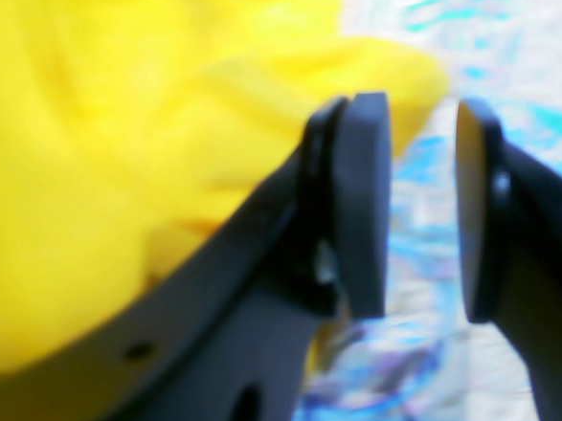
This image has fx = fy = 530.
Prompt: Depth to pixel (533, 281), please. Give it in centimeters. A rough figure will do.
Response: Its depth is about 8 cm.

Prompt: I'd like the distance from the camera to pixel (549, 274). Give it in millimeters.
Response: Approximately 72 mm.

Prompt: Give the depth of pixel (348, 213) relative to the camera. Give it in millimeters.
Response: Somewhere near 93 mm.

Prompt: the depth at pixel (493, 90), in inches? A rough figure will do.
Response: Close to 11 in.

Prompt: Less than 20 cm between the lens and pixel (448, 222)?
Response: No.

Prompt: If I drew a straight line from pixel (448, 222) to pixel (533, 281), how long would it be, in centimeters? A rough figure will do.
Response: About 20 cm, straight-line.

